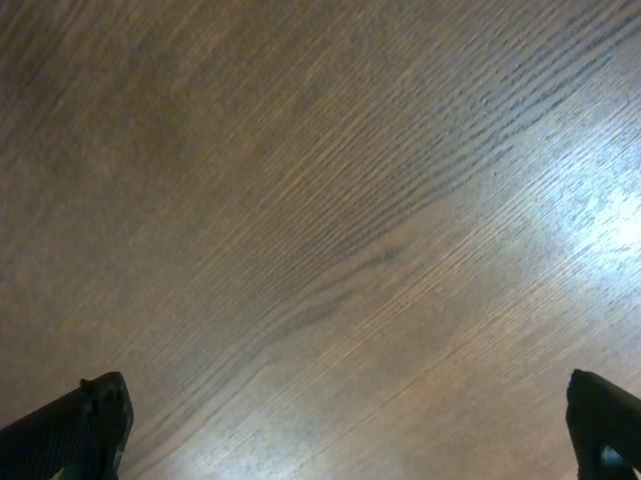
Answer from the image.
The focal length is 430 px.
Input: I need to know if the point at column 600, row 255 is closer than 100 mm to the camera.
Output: no
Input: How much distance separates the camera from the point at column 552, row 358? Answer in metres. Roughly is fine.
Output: 0.26 m
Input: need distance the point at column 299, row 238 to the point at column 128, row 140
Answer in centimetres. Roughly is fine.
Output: 10 cm
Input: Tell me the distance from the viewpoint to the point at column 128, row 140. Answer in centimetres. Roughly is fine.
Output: 21 cm
